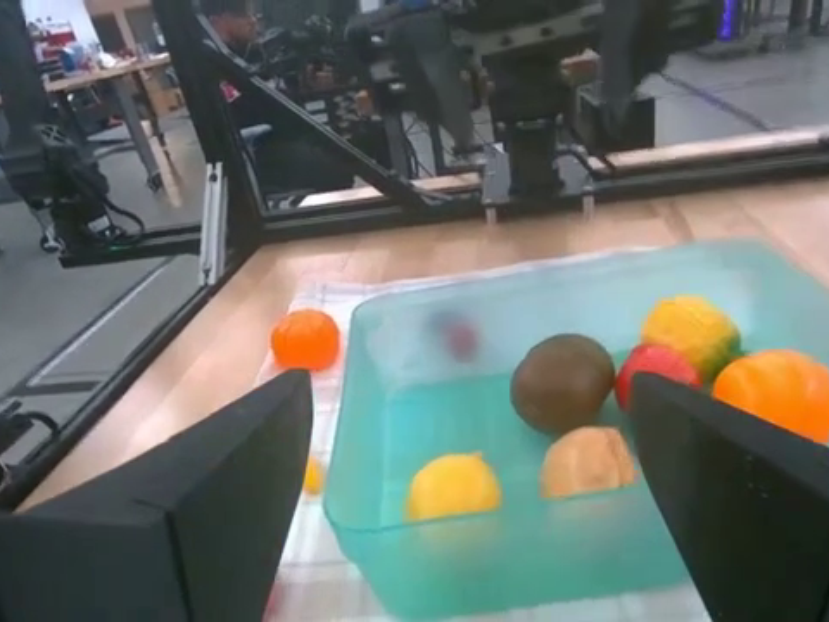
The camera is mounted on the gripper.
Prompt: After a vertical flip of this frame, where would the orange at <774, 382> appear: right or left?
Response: Right.

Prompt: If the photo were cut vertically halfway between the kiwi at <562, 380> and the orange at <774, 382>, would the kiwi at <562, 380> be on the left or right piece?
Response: Left.

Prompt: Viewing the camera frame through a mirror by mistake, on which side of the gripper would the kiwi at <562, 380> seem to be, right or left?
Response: Left.

